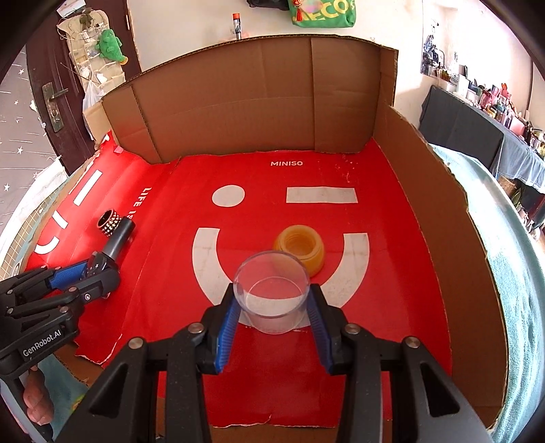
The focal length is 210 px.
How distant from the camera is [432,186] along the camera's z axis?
0.10 meters

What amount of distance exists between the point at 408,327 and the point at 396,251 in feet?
0.18

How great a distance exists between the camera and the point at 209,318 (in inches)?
3.34

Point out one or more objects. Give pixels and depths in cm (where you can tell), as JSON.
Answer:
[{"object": "grey cap", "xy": [119, 238], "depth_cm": 15.3}, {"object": "studded cup", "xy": [110, 223], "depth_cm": 15.6}, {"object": "clear plastic cup", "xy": [272, 283]}]

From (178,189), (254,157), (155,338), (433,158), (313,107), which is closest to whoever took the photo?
(433,158)

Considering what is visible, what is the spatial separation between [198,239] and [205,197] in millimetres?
53

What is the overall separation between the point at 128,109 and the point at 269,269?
0.895 feet

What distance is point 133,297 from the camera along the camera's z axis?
13.4cm

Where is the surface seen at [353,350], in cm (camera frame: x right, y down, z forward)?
(3.0, 4.2, 6.6)

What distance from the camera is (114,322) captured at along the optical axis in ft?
0.39

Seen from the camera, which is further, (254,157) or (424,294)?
(254,157)

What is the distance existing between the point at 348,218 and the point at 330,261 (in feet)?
0.15

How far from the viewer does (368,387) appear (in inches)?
1.77

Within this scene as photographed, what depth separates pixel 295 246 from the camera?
0.447 ft

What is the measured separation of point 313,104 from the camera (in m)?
0.18

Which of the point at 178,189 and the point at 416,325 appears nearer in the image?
the point at 416,325

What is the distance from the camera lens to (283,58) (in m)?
0.14

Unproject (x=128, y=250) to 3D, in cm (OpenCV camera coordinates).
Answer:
(-13.6, 1.3, 16.2)
